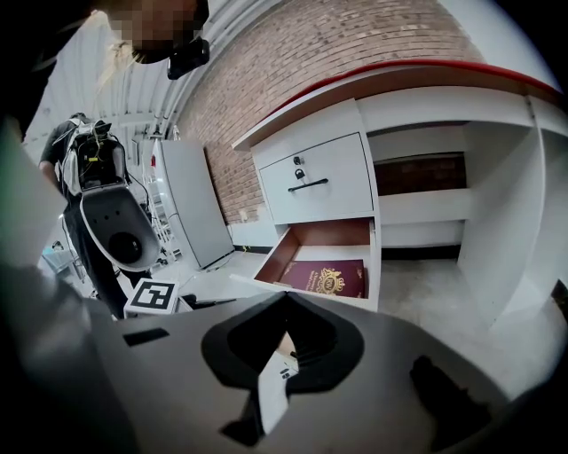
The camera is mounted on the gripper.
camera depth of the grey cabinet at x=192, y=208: 1.263 metres
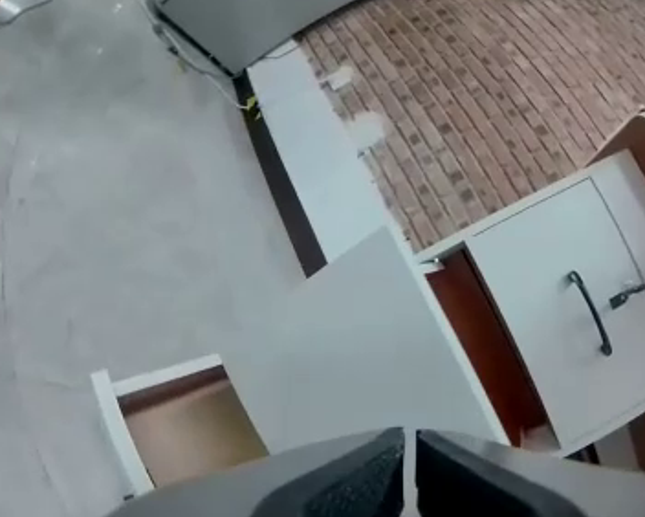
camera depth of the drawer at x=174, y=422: 0.294 metres
